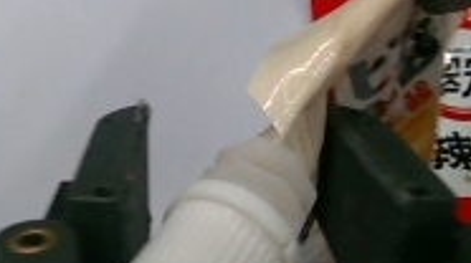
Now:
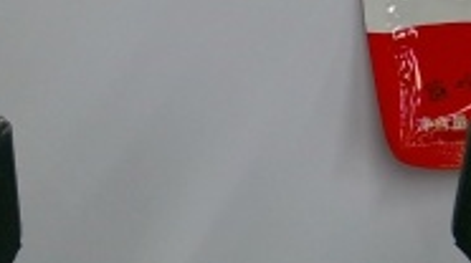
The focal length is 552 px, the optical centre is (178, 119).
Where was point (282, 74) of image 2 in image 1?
hidden
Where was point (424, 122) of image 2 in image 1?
out of view
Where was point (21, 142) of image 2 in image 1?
out of view
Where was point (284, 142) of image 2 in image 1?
out of view
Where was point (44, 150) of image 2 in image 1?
out of view
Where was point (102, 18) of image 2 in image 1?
hidden
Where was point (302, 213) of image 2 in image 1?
out of view
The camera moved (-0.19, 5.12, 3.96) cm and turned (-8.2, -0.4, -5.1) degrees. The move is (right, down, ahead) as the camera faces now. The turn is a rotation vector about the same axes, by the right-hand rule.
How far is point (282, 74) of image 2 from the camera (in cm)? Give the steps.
Same point in image 1: hidden, so can't triangulate
Depth by eye ≈ 24.0 cm
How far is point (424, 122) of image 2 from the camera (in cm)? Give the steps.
Same point in image 1: out of view, so can't triangulate
Depth by eye ≈ 21.0 cm
